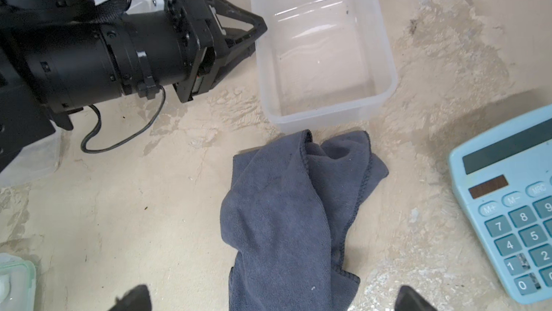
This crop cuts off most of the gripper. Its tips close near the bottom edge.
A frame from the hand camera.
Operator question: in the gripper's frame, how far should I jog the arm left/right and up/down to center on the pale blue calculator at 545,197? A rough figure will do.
0.26 m right, then 0.05 m down
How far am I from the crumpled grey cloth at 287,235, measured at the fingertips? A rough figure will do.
approx 0.16 m
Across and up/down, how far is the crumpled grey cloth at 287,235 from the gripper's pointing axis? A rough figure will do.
0.01 m right, then 0.09 m down
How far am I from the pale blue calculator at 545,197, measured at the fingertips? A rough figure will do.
approx 0.30 m
